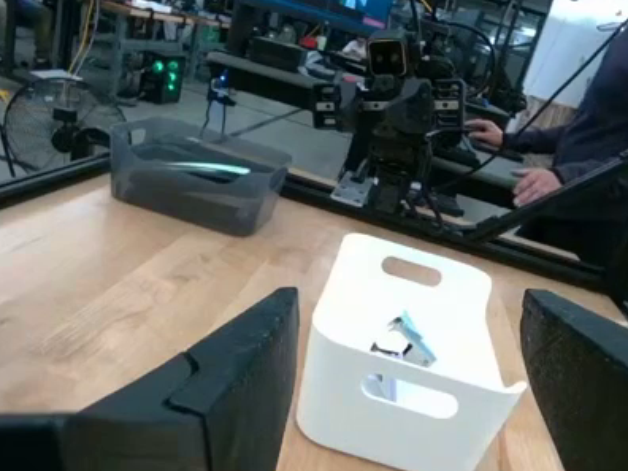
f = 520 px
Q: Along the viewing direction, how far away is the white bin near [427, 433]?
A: 31.6 cm.
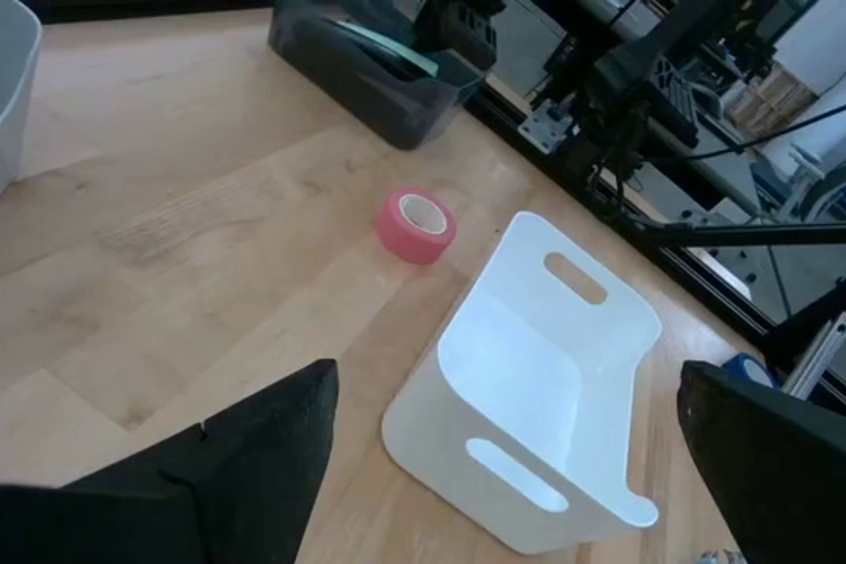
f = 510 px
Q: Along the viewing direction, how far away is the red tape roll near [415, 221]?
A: 40.9 cm.
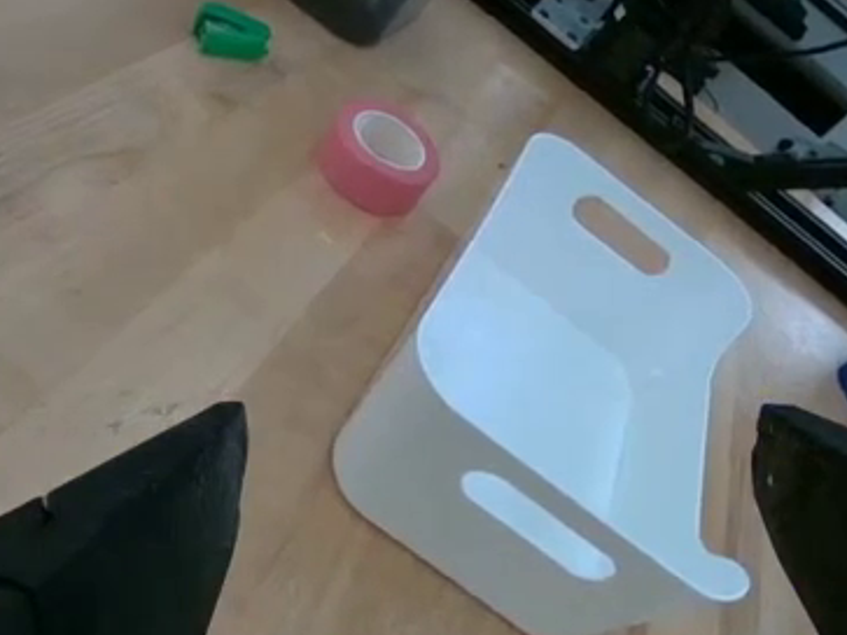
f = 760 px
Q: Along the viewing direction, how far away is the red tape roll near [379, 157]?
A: 37.9 cm.
